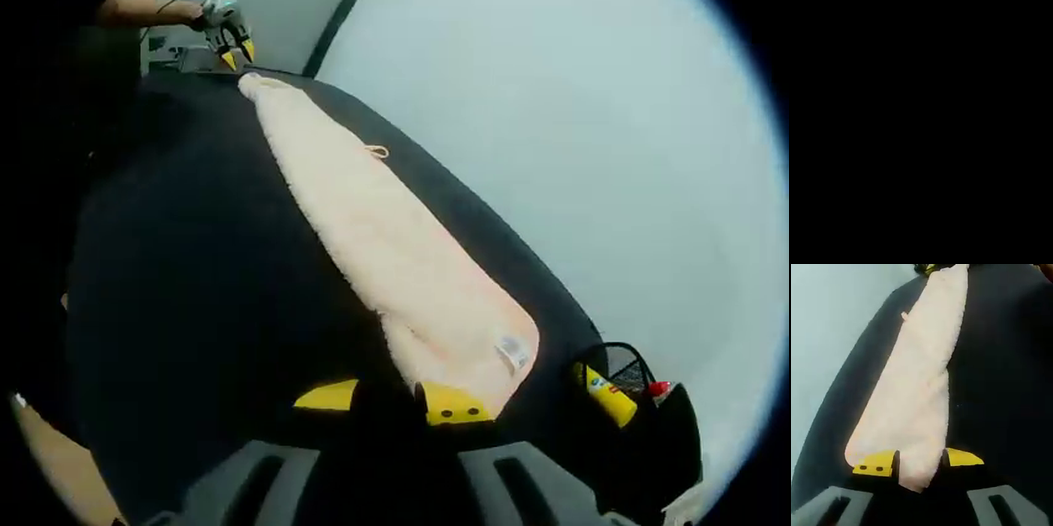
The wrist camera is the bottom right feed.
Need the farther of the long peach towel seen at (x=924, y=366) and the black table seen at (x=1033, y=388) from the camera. The long peach towel.
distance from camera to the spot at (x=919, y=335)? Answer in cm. Approximately 29.5 centimeters.
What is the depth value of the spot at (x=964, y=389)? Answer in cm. I'd estimate 19.3 centimeters.
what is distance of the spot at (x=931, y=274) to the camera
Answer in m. That's 0.537 meters.
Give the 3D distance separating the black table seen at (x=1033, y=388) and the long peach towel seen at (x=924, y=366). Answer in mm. Looks like 160 millimeters.
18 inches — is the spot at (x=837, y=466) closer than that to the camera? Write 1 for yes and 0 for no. 1
